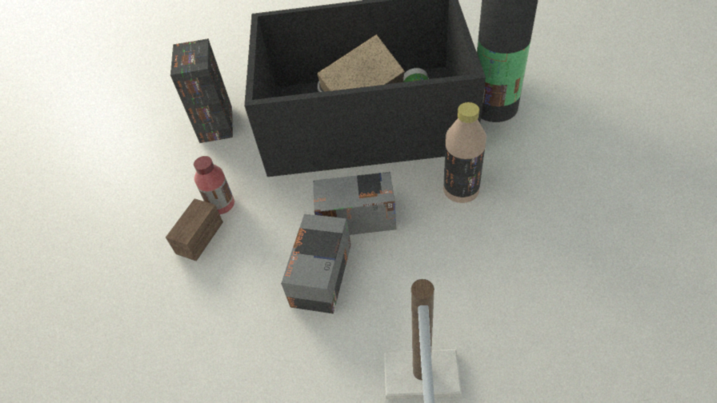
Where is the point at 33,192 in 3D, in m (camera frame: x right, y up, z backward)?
(-0.603, 0.017, -1.029)

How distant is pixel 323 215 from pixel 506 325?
0.313 meters

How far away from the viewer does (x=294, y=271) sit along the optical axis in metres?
0.786

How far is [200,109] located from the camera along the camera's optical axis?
1011 millimetres

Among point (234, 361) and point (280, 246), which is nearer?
point (234, 361)

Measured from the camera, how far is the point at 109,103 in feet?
3.852

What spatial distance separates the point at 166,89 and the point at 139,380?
64.7 cm

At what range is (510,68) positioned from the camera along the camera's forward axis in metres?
0.945

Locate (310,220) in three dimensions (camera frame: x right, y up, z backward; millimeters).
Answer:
(-73, -28, -841)

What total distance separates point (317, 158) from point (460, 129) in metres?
0.273

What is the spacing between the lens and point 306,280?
0.775 metres

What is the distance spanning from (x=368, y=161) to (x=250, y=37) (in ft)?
0.992

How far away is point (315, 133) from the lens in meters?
0.928

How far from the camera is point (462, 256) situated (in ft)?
2.832

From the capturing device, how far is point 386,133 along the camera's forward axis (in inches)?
37.04

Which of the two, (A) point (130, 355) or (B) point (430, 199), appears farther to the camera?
(B) point (430, 199)

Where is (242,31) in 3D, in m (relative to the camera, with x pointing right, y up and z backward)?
(-0.271, 0.398, -1.300)

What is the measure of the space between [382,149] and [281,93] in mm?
294

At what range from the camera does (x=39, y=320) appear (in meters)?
0.855

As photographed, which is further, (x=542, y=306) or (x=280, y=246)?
(x=280, y=246)

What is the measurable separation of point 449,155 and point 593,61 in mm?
480
